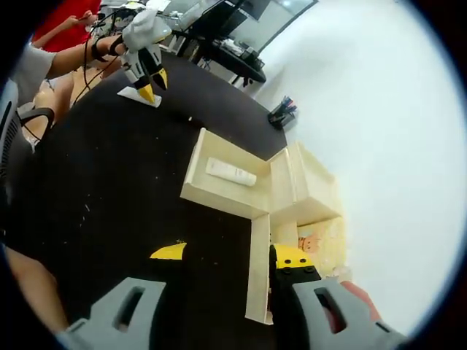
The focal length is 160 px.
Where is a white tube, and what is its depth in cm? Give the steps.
Location: (216, 168)
Edges: (206, 164), (255, 180)
Size in pixels = sqrt((255 - 206)^2 + (180 - 164)^2) = 52 px
Real size: about 11.4 cm
Depth = focal length * real size / size in pixels = 160 * 11.4 / 52 = 35.1 cm
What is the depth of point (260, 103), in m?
1.07
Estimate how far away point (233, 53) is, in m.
1.03
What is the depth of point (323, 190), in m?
0.28
